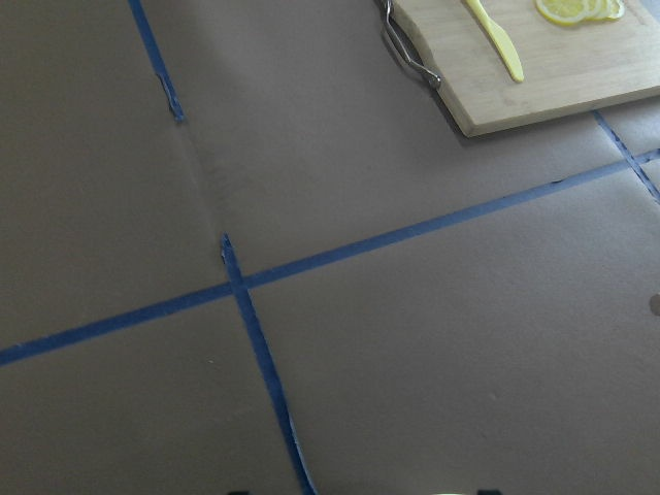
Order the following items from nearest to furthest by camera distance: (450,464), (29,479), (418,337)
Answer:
1. (29,479)
2. (450,464)
3. (418,337)

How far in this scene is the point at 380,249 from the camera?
368mm

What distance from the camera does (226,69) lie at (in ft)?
1.36

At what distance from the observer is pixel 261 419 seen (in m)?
0.30

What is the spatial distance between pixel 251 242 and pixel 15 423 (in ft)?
0.58

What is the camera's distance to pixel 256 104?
15.92 inches

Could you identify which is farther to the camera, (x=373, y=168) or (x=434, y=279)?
(x=373, y=168)

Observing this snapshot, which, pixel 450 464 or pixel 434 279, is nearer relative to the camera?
pixel 450 464

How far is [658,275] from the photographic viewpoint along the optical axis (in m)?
0.41

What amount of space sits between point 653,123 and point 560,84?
0.12 meters

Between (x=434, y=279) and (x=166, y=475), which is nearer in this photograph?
(x=166, y=475)

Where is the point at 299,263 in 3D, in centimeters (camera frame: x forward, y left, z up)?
(35.0, 2.2, -1.0)

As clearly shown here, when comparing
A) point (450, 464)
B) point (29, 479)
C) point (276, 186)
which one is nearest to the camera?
point (29, 479)

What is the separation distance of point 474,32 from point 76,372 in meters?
0.45

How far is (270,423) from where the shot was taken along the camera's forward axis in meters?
0.30

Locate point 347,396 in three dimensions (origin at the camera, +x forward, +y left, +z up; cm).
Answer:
(31.7, -1.1, -9.7)

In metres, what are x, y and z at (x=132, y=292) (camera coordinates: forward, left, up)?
(0.318, 0.131, -0.028)

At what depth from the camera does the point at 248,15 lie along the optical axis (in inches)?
17.54

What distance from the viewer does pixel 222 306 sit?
1.068ft

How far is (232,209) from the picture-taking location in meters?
0.36

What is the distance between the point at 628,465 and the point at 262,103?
0.39 metres

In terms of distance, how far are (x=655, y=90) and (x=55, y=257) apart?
58.5 centimetres

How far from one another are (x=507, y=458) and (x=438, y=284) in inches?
5.02
